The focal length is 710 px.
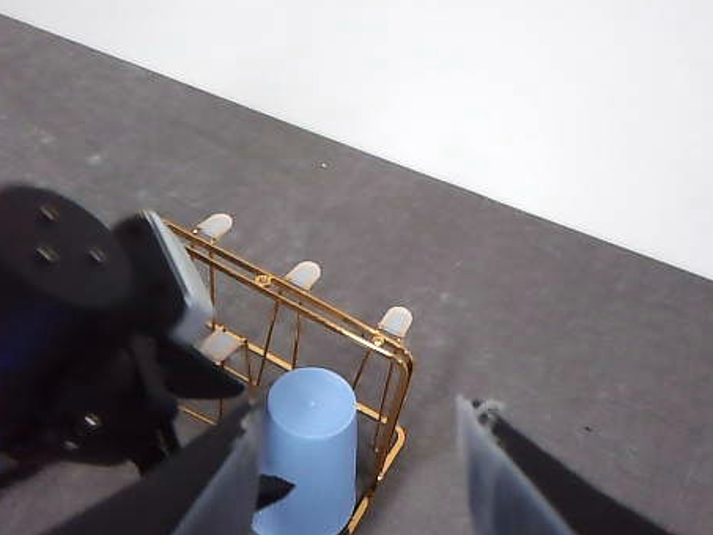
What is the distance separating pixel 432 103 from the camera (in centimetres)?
82.6

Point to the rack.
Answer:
[332, 320]

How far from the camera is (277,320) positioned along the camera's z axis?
676 mm

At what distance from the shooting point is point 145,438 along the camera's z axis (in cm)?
32.1

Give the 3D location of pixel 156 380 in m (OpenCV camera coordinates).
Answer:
(-0.090, 0.051, 0.320)

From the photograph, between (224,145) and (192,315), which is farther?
(224,145)

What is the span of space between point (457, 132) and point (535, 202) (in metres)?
0.13

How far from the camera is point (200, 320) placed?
349 millimetres

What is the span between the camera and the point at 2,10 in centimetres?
97.8

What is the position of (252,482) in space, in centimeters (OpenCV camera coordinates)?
(-1.7, 3.5, 11.7)

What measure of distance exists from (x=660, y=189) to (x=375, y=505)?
481 millimetres

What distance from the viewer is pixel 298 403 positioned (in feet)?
1.42

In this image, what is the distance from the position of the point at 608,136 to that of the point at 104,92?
60.0cm

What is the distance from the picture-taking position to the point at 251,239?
747 millimetres

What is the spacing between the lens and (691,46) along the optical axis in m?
0.68

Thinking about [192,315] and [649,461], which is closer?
[192,315]

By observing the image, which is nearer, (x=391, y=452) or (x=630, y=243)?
(x=391, y=452)

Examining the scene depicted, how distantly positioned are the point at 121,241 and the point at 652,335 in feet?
1.90
